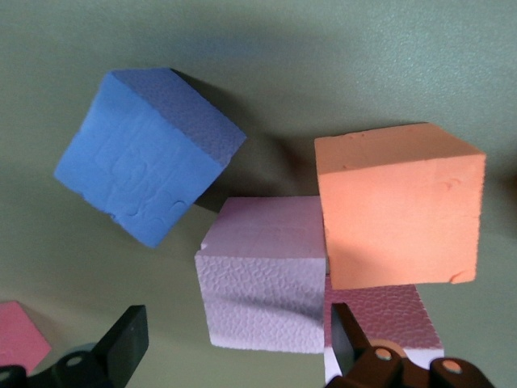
<question>Is it wrong to say that the pale pink matte foam cube @ (390, 313) sits right of the pebble-textured pink foam cube @ (261, 256) from the camera's point of view?</question>
<answer>No.</answer>
<question>A point one quarter of the way from the pebble-textured pink foam cube @ (261, 256) toward the pale pink matte foam cube @ (390, 313) lies on which side of the pebble-textured pink foam cube @ (261, 256), left or right?</question>
<answer>Right.</answer>
